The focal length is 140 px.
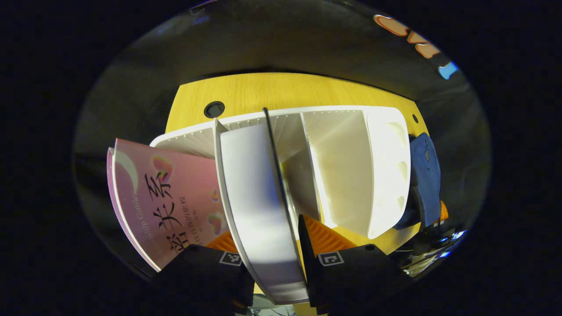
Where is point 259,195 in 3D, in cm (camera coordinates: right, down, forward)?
(-1.3, 2.2, 7.7)

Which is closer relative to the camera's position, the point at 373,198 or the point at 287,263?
the point at 287,263

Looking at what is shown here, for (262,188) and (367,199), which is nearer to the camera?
(262,188)

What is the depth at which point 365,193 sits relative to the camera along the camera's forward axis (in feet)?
0.562

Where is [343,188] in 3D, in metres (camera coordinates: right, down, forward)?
(0.112, 0.057, 0.234)

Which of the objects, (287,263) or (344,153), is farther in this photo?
(344,153)

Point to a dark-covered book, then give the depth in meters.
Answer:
[250, 184], 0.077 meters

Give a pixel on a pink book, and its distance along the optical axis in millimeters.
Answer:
(167, 197), 85 millimeters

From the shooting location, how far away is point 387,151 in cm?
15.6

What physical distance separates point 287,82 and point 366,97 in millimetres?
276

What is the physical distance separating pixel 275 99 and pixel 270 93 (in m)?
0.022

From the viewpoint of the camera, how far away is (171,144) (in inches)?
4.18

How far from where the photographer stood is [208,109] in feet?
0.886

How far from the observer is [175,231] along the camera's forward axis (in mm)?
79

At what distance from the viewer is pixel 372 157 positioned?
0.150 metres

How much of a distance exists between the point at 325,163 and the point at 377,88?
44.5 centimetres

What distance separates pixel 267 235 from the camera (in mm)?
73

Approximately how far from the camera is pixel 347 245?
0.077 metres

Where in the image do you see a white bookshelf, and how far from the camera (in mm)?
(347, 167), 211 mm

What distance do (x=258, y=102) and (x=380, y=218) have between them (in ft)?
1.146

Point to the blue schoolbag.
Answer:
[423, 170]
